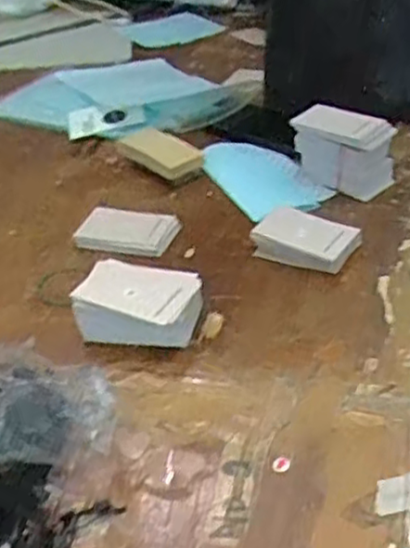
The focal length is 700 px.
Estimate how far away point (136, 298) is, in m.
0.51
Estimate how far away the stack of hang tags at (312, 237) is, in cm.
61.9
